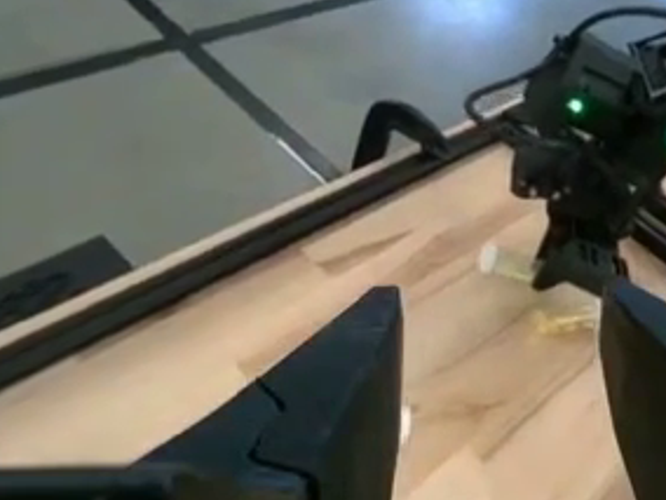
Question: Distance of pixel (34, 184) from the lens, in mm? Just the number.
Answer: 1836

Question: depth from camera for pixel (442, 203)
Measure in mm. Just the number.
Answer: 753

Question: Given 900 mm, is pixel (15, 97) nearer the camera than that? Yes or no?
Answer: No

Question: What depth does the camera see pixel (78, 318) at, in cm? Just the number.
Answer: 58.0

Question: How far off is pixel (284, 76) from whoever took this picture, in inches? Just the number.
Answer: 90.5

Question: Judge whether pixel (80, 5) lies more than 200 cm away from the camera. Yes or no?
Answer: Yes

